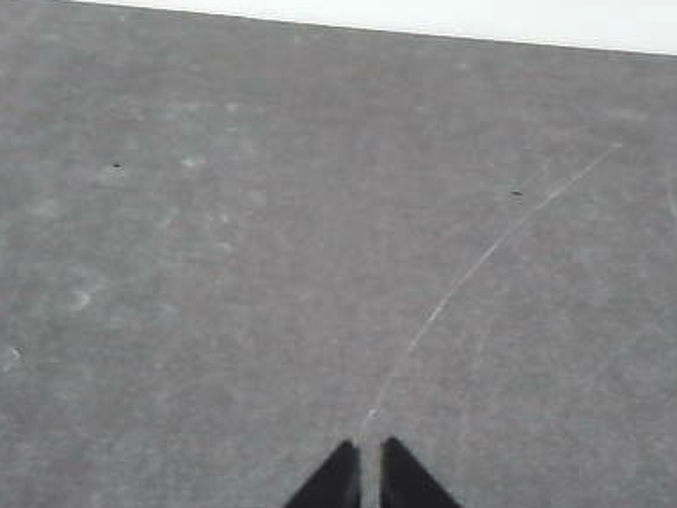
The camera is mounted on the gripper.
Guess how far the point at (661, 109) is from the lens.
A. 54.1 inches
B. 82.3 inches
C. 23.4 inches
D. 35.6 inches
C

Guess how far the point at (253, 379) is from the lens.
A. 2.0 inches
B. 3.6 inches
C. 6.6 inches
D. 12.2 inches
D

The point at (13, 233) — depth?
A. 7.1 inches
B. 14.9 inches
C. 10.3 inches
B

Give me the depth of the point at (191, 73).
A. 22.3 inches
B. 48.5 inches
C. 105.6 inches
A

From this vantage point, how far off is the point at (160, 418)?
A. 11.3 inches
B. 24.8 inches
C. 5.2 inches
D. 2.4 inches
A

The point at (189, 121) is how far from the camera?
A. 28.4 inches
B. 19.7 inches
B

What's the length of the vector from the point at (189, 121) to the point at (661, 109)?
A. 22.3 inches
B. 13.6 inches
B

Can you tell how far the point at (160, 267) is from the camera?
A. 148.7 inches
B. 31.4 inches
C. 68.3 inches
D. 14.4 inches
D

